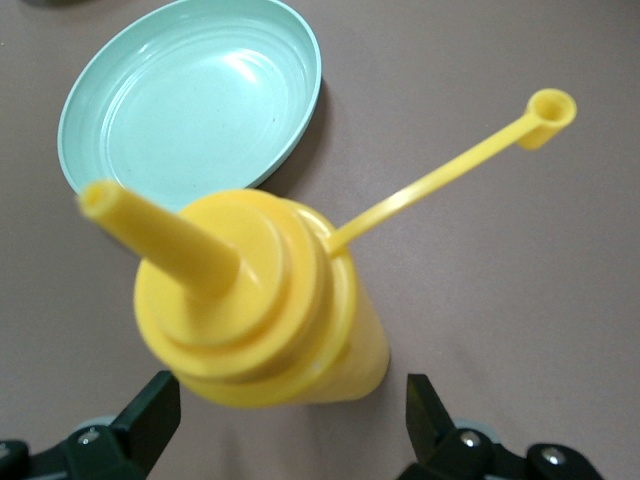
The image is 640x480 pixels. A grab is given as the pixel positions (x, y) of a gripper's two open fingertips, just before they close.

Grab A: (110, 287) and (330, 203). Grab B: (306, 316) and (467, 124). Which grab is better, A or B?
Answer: A

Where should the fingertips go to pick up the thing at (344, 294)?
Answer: [[84, 406], [331, 143]]

